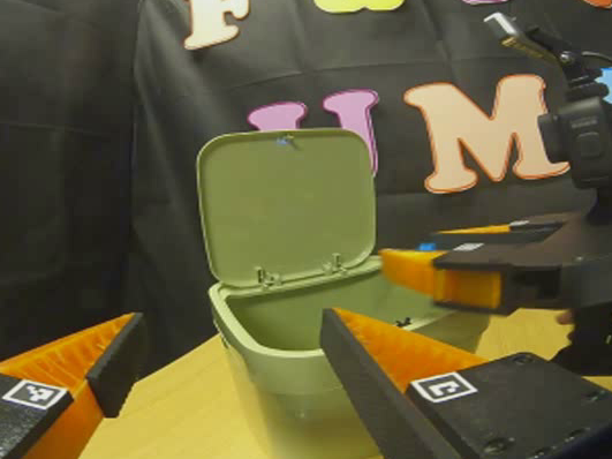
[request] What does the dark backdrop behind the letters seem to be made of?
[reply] It looks like creased black fabric.
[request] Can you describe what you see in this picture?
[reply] An open green bin stands on a light wooden table between orange and black gripper fingers, with another gripper reaching in from the right and colourful letters on a black backdrop behind.
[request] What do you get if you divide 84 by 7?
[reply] 84 divided by 7 is 12.
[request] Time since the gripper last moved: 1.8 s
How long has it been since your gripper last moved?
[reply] It has been 1.8 seconds since my gripper last moved.
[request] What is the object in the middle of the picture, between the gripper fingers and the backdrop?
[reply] A green bin with its lid open.
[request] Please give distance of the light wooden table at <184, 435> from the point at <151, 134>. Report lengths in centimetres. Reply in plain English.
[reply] Approximately 84.0 cm.
